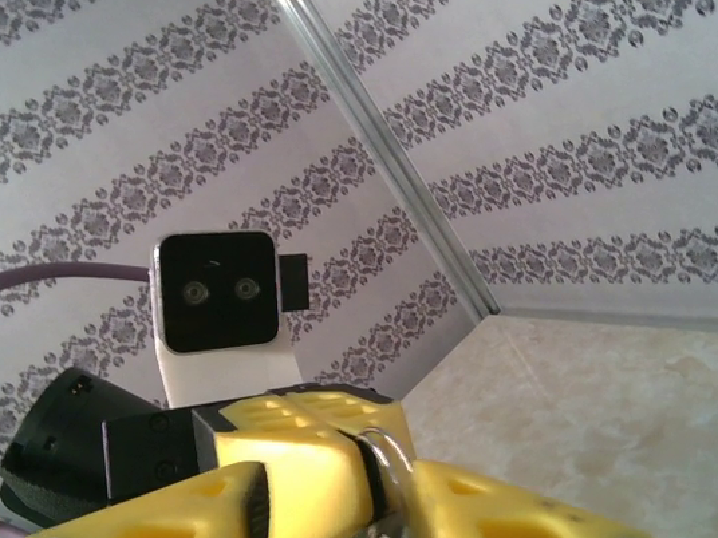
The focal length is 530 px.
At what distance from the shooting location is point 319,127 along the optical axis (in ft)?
2.710

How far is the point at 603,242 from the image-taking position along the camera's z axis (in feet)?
2.182

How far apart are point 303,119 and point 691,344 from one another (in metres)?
0.592

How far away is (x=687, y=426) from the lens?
485 millimetres

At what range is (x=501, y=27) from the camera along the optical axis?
1.925ft

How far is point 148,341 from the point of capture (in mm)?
710

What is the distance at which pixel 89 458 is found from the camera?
21.3 centimetres

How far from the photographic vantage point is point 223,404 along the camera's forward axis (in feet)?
0.544

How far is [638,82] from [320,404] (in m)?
0.502

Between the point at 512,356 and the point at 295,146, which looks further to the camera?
the point at 295,146

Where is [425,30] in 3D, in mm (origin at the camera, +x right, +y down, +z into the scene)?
(82, -298, 670)

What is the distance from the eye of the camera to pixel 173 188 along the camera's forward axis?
730 mm

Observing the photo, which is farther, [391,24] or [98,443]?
[391,24]

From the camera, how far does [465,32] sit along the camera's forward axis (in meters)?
0.627

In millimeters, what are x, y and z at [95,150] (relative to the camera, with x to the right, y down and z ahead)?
(-349, -157, 687)

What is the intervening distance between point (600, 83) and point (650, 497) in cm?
39.1

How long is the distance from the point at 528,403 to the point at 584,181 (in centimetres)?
27.3

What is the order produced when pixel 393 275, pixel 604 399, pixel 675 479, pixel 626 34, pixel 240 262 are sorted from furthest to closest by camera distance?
1. pixel 393 275
2. pixel 604 399
3. pixel 626 34
4. pixel 675 479
5. pixel 240 262

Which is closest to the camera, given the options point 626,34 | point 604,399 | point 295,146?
point 626,34

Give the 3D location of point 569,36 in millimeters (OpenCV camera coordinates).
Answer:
(208, -229, 535)

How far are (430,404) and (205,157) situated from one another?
1.580 ft

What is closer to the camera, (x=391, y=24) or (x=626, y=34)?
(x=626, y=34)

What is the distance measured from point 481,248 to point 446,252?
2.52 inches
